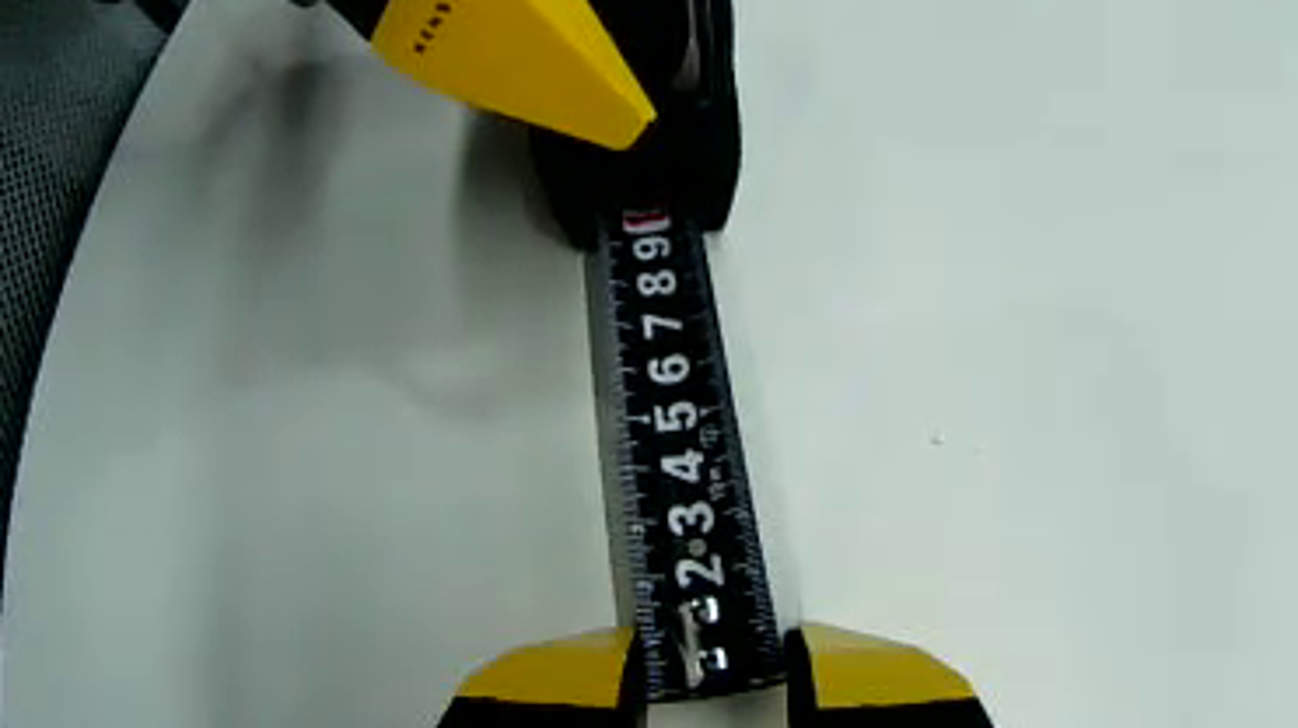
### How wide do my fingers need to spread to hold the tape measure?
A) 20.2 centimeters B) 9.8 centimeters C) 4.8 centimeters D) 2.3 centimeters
D

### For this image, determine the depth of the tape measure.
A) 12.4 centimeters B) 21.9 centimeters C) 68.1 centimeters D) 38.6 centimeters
A

